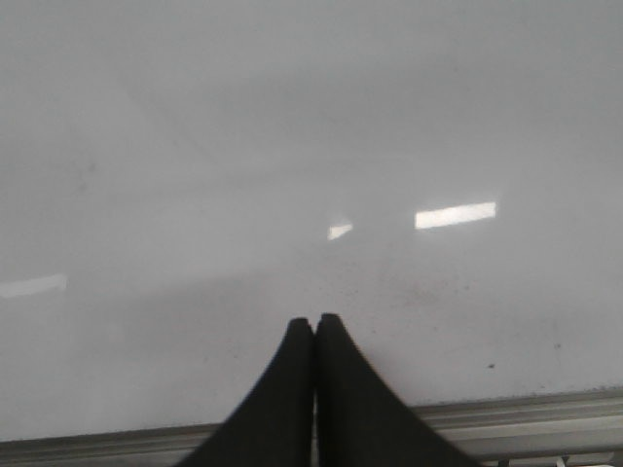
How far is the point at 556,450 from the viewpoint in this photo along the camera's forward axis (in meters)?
0.165

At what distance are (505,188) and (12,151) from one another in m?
0.189

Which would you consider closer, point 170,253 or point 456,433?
point 456,433

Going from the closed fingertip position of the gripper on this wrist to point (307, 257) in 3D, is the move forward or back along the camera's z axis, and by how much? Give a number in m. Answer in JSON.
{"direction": "forward", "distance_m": 0.064}

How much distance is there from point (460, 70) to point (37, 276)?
0.598 ft

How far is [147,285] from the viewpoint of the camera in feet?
0.623

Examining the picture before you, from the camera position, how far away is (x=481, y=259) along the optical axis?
17.3cm

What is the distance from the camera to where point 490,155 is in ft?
0.556

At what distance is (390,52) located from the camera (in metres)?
0.170

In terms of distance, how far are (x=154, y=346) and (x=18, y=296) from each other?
0.061 meters

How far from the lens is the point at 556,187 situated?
168 millimetres

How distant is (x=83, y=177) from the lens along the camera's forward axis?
0.618ft

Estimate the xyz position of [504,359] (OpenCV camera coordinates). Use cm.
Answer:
(6.9, 5.0, 17.5)

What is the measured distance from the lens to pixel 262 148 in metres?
0.179

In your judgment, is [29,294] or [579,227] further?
[29,294]

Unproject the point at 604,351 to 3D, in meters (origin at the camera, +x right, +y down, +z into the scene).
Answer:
(0.102, 0.045, 0.170)

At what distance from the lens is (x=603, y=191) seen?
0.166 m

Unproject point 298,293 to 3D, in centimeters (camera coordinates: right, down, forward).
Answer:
(-0.7, 2.7, 18.3)

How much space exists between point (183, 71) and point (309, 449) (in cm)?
15.2

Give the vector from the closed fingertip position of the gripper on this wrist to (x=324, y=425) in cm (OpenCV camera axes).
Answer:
(0.1, 0.6, -2.8)

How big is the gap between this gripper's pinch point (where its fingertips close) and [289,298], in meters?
0.068

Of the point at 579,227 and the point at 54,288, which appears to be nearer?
the point at 579,227

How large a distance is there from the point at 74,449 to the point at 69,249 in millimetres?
80

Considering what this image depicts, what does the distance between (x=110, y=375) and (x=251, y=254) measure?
78mm

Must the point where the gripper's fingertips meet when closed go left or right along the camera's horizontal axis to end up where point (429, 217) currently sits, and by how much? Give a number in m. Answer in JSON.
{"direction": "right", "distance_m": 0.041}
